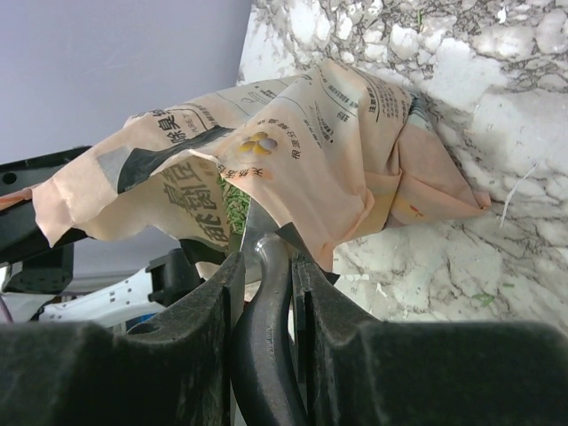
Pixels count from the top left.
Which has the larger depth value, the spot at (248, 174) or the spot at (124, 14)?
spot at (124, 14)

Which has the larger depth value, the spot at (446, 118) or the spot at (285, 43)?
spot at (285, 43)

Which has the larger depth value, the spot at (337, 321) or the spot at (14, 335)?
spot at (337, 321)

